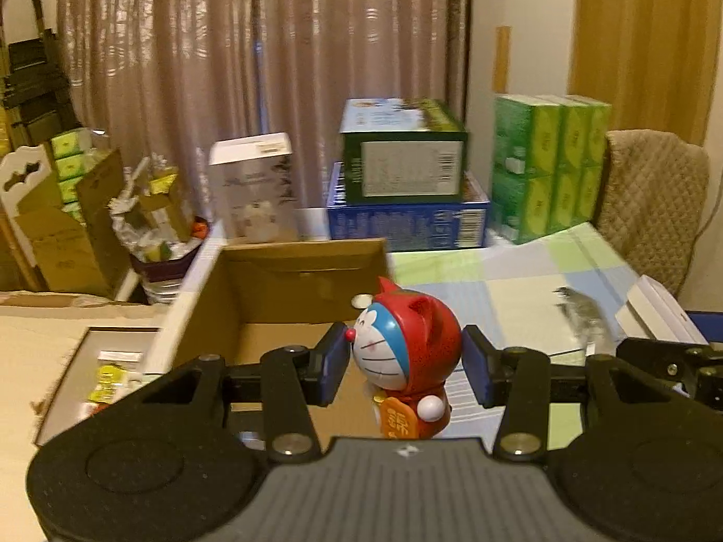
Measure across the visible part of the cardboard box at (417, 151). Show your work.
Actual span ~ 19.7 cm
Edges: (343, 151), (466, 151)
Span in the image = 466 - 343 = 123 px
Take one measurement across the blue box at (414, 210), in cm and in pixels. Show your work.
Actual span ~ 28.1 cm
Edges: (326, 203), (487, 216)
Span in the image = sqrt((487 - 326)**2 + (216 - 203)**2) = 162 px
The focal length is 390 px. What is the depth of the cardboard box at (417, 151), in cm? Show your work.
Depth = focal length * actual span / span in the image = 390 * 19.7 / 123 = 62.5 cm
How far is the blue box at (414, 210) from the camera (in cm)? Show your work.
Depth = focal length * actual span / span in the image = 390 * 28.1 / 162 = 67.6 cm
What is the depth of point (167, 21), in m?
1.228
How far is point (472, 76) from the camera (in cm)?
145.0
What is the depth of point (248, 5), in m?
1.238
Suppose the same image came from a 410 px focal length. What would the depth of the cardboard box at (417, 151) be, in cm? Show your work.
Depth = focal length * actual span / span in the image = 410 * 19.7 / 123 = 65.7 cm
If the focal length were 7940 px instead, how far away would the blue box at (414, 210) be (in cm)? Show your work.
Depth = focal length * actual span / span in the image = 7940 * 28.1 / 162 = 1377.2 cm
